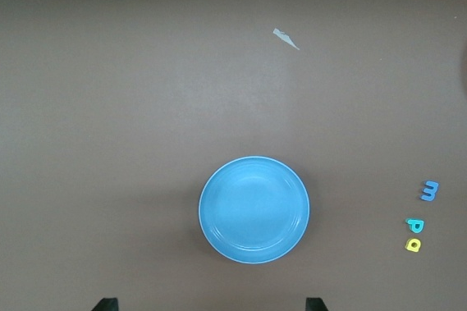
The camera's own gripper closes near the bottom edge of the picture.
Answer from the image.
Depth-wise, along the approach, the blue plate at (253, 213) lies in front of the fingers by 0.419 metres.
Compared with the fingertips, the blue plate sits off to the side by 0.046 metres right.
